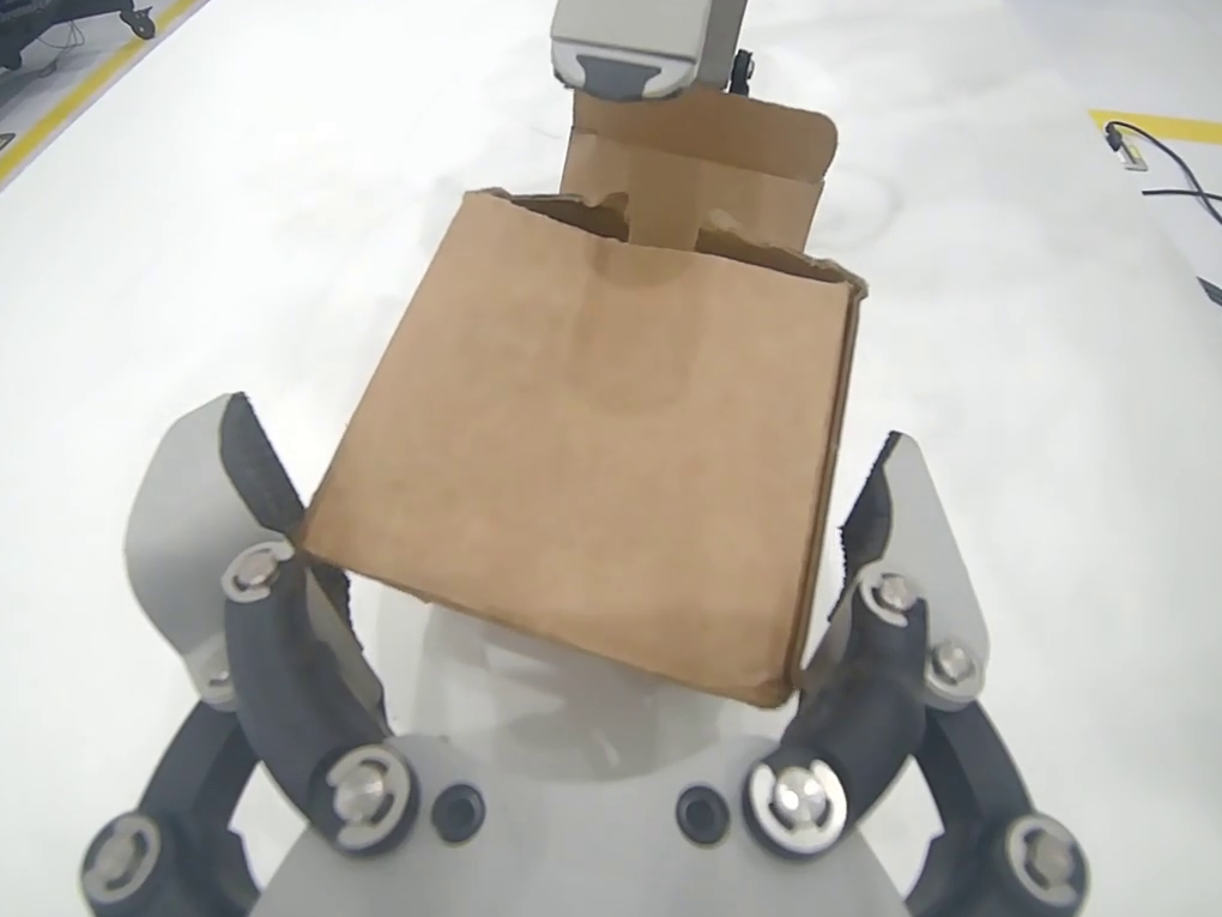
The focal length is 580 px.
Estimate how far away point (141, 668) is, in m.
0.16
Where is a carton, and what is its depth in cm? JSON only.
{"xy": [598, 438], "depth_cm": 10.3}
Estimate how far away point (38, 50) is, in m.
1.88
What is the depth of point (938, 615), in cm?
8.5
